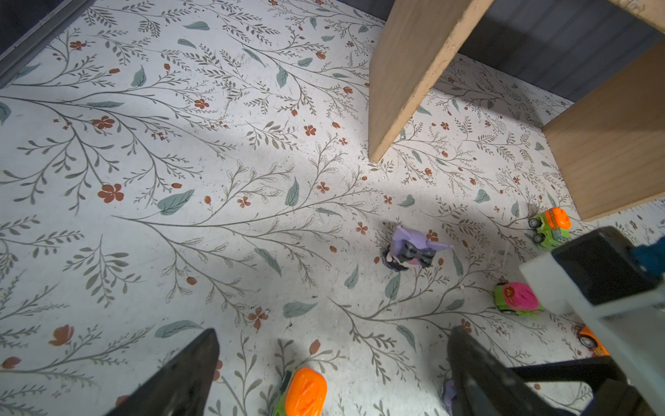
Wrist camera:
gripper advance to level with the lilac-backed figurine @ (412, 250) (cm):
11
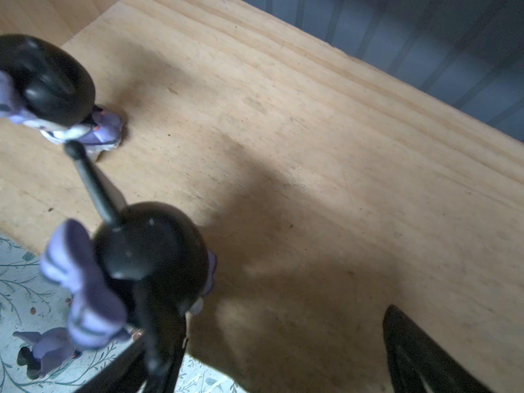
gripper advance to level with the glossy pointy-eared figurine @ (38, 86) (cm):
3
